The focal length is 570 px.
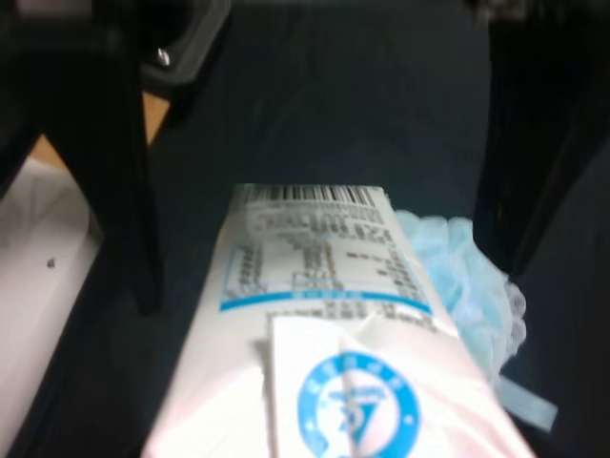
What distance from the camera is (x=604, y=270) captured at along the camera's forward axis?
1.588 ft

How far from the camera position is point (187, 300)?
1.340ft

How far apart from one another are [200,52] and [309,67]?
0.10 meters

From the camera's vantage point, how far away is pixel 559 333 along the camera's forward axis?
1.500ft

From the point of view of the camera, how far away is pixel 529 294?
0.47 meters

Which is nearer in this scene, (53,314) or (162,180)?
(162,180)

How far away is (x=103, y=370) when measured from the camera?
1.251 ft

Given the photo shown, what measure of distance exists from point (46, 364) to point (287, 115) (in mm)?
284

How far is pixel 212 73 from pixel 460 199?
233 millimetres

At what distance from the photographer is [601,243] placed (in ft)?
1.62

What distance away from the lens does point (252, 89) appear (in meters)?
0.48

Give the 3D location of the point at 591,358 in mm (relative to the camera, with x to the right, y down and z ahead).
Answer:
(226, 98, 455)

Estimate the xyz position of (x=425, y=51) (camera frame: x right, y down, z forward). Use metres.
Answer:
(0.113, -0.167, 0.534)

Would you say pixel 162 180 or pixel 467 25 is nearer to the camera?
pixel 162 180

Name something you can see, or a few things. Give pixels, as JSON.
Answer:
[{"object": "pouf", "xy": [457, 278]}, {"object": "carton", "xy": [324, 314]}]

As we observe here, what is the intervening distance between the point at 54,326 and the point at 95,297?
0.12 m

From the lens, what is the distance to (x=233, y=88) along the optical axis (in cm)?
47.8

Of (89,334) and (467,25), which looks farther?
(467,25)
